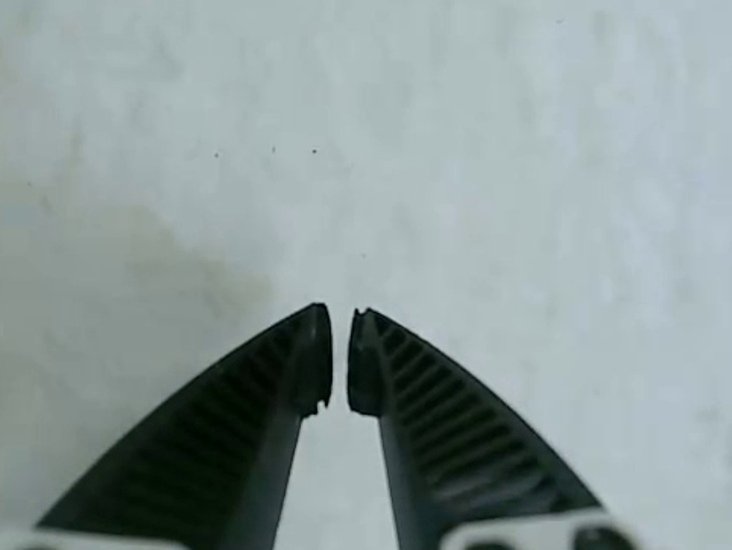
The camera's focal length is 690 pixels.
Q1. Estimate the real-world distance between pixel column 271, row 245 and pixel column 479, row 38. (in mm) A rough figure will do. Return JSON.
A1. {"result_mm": 84}

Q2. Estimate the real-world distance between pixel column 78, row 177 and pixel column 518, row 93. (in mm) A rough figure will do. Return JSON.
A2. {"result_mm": 118}

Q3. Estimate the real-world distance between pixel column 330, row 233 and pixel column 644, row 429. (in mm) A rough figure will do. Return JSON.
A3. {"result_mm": 96}

